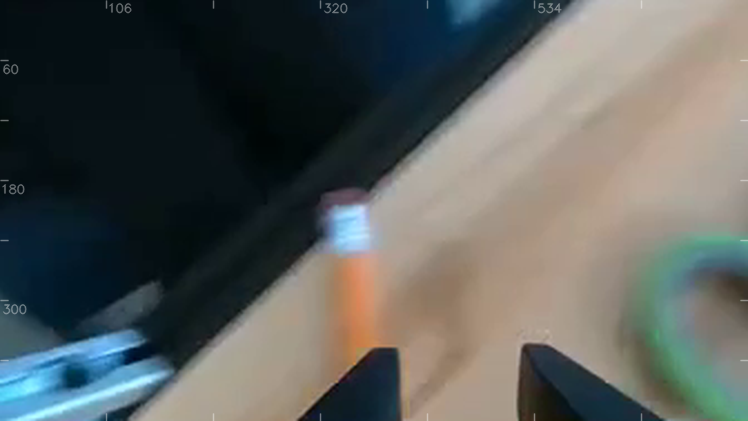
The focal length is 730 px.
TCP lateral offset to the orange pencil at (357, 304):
Left: 0.02 m.
